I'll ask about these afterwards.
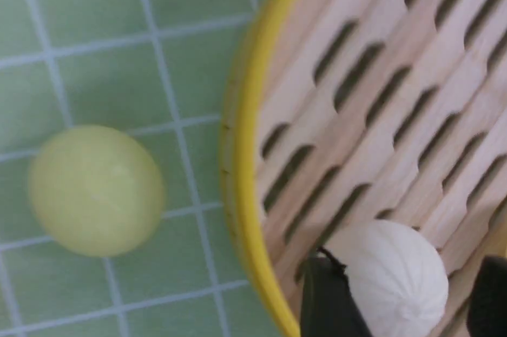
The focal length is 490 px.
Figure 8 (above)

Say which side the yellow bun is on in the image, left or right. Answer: left
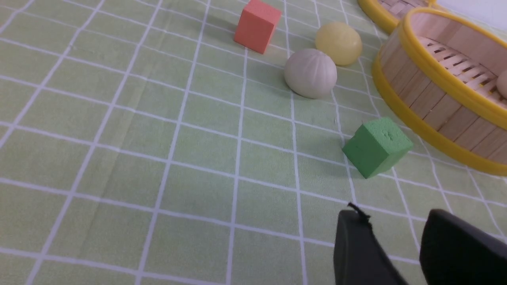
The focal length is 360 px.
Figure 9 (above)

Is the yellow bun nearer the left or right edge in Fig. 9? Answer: right
